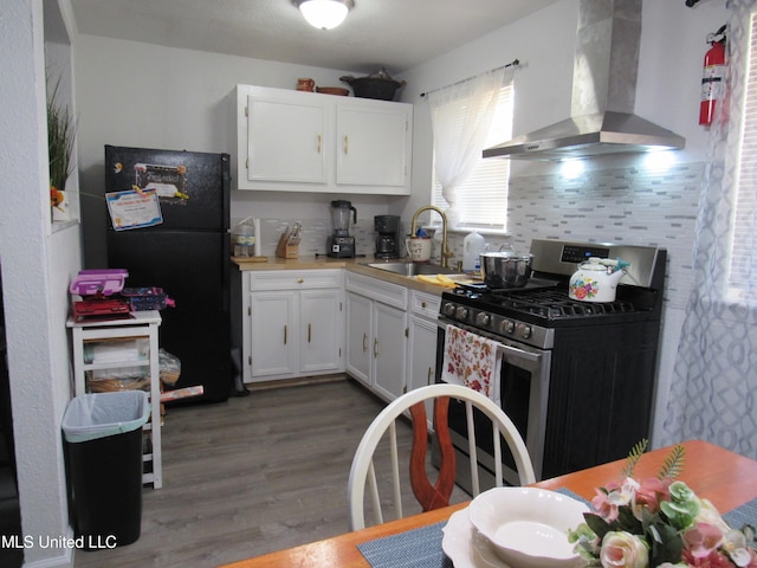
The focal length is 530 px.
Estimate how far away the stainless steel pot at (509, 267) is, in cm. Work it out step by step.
Endpoints: (481, 269), (531, 269)
Real size: about 23.4 cm
Size in pixels = 531 - 481 = 50 px
Depth = focal length * real size / size in pixels = 530 * 23.4 / 50 = 248.0 cm
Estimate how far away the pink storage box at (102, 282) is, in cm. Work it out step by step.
Endpoints: (70, 282), (125, 282)
Real size: about 24.8 cm
Size in pixels = 125 - 70 = 55 px
Depth = focal length * real size / size in pixels = 530 * 24.8 / 55 = 239.0 cm
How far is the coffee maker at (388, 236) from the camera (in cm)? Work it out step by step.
Endpoints: (387, 214), (387, 259)
Real size: about 34.4 cm
Size in pixels = 259 - 214 = 45 px
Depth = focal length * real size / size in pixels = 530 * 34.4 / 45 = 405.2 cm
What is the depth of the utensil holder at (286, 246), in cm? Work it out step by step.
Endpoints: (285, 233), (285, 259)
Real size: about 18.8 cm
Size in pixels = 259 - 233 = 26 px
Depth = focal length * real size / size in pixels = 530 * 18.8 / 26 = 383.2 cm
